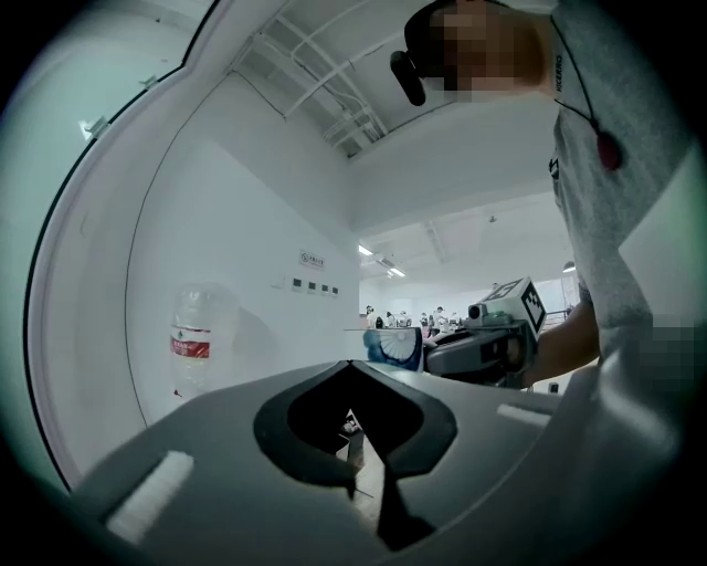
[INFO] the surface at column 394, row 166 distance from viewpoint (m): 1.74
[INFO] the surface at column 292, row 130 to the surface at column 273, row 227 depth separation (m): 0.28
[INFO] farther one between the surface at column 294, row 197 and the surface at column 413, row 154: surface at column 413, row 154
[INFO] the surface at column 306, row 149 depth value (m): 1.50
[INFO] range to the surface at column 394, row 155 (m): 1.77
[INFO] range the surface at column 306, row 149 to the surface at column 292, row 130 (m): 0.26
